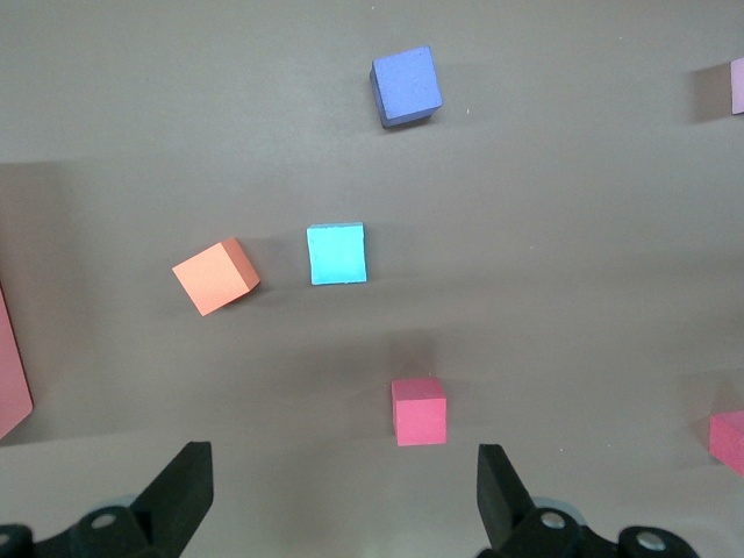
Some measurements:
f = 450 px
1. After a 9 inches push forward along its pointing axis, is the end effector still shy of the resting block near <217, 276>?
Yep
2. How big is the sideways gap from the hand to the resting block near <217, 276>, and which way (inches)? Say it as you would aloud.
Left six inches
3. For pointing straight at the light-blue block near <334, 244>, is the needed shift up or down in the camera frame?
Up
